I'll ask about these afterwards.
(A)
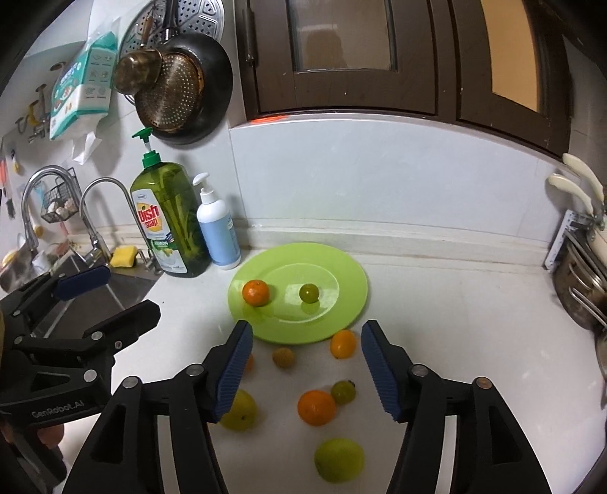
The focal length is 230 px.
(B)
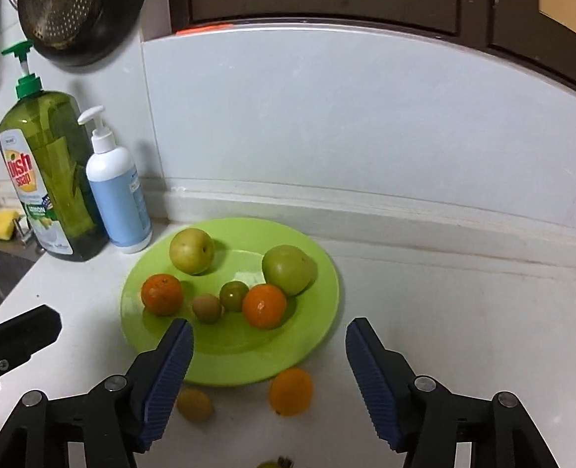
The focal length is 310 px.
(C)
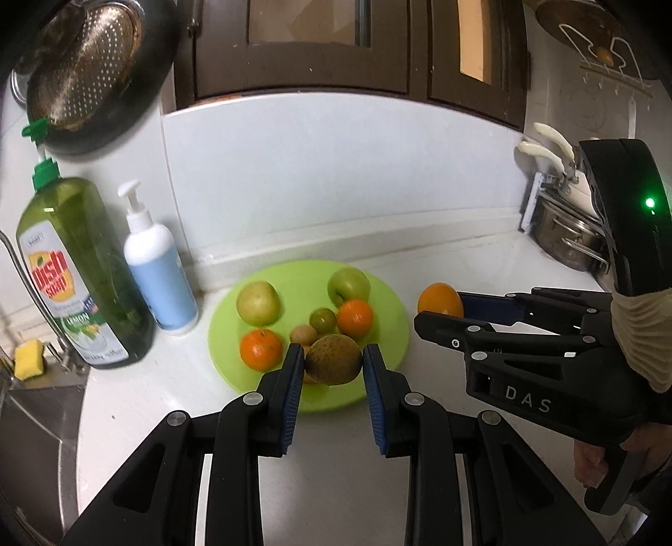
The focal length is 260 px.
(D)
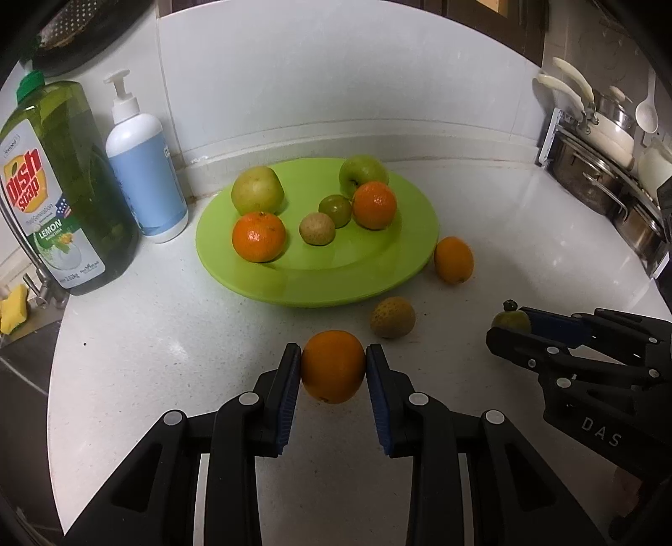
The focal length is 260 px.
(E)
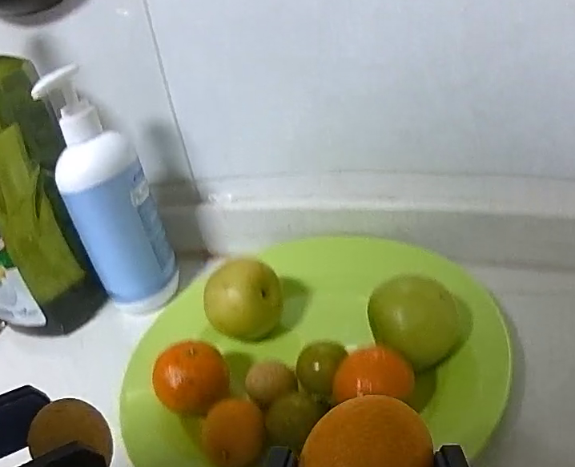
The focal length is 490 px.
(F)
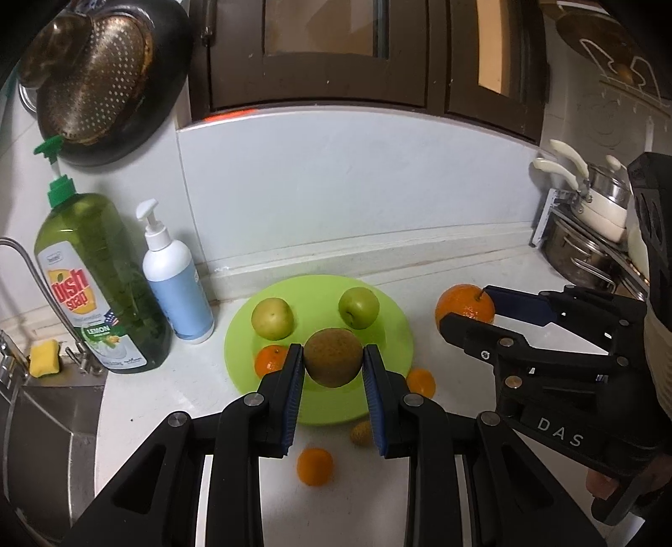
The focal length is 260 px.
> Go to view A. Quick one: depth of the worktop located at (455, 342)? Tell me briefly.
10.7 inches.
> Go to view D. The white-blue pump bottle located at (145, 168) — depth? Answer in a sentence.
I'd estimate 6.5 inches.
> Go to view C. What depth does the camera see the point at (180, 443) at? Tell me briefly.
Somewhere near 2.1 inches.
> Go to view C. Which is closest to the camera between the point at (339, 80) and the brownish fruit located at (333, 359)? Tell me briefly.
Closer: the brownish fruit located at (333, 359)
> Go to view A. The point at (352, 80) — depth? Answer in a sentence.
That's 12.5 inches.
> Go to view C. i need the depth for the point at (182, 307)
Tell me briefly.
Roughly 10.2 inches from the viewpoint.
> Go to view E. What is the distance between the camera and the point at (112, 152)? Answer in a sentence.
It's 12.2 inches away.
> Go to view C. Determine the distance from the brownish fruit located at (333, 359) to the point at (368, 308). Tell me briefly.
Best guess: 6.0 inches.
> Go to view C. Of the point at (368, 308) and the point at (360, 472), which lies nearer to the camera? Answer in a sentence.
The point at (360, 472) is nearer.
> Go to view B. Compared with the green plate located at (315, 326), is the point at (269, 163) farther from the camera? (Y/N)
Y
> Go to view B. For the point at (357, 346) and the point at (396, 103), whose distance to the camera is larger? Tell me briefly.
The point at (396, 103), I'd say.
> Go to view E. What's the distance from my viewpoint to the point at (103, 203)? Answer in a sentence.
It's about 12.3 inches away.
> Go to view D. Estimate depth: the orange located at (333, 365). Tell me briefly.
About 4.2 inches.
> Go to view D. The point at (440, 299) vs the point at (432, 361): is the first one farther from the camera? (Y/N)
Y
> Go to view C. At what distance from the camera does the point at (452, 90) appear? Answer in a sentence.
It's roughly 13.7 inches from the lens.
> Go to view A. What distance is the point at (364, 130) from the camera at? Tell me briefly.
Looks like 12.6 inches.
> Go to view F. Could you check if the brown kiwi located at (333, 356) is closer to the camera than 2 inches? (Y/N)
N
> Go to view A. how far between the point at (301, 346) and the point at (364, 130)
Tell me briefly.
13.1 inches
